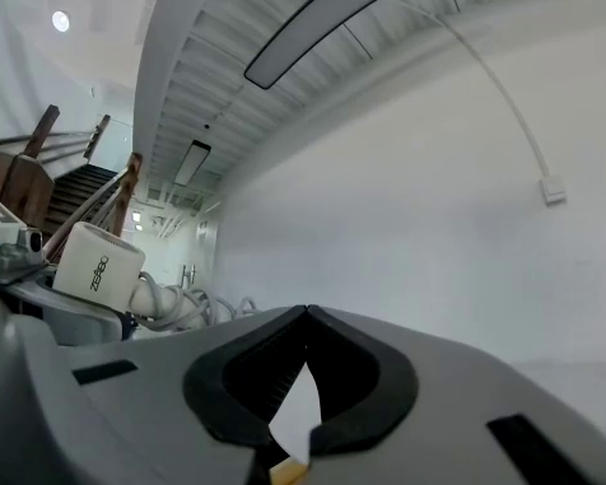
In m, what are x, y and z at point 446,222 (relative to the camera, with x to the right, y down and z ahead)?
(0.543, -0.064, 0.625)

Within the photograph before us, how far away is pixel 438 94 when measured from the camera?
24.74 inches

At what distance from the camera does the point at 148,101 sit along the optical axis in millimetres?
1092

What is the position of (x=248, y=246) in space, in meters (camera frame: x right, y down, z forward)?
(-0.492, 0.040, 1.739)

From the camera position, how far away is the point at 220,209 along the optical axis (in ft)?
8.38

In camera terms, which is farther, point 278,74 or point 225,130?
point 225,130

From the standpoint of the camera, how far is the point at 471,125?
535 mm

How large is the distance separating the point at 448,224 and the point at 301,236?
32.66 inches

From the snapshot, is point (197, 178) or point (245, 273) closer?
point (245, 273)

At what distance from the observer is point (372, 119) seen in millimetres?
906

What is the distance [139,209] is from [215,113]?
3929mm

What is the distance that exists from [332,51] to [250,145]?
141.6cm

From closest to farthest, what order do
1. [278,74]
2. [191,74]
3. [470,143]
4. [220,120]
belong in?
1. [470,143]
2. [278,74]
3. [191,74]
4. [220,120]

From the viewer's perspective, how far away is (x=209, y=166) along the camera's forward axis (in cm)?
250.0

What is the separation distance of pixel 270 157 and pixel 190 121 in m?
0.95

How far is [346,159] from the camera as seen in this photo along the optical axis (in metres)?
1.02

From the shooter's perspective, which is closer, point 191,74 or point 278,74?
point 278,74

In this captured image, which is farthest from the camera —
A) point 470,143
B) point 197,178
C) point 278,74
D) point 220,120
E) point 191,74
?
point 197,178

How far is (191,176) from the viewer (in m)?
2.22

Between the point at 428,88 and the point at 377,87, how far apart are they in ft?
1.11

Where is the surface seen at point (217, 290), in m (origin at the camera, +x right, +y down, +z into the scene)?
(-1.012, 0.587, 2.198)

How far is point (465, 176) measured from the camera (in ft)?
1.87

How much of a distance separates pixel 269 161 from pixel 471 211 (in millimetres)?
1637
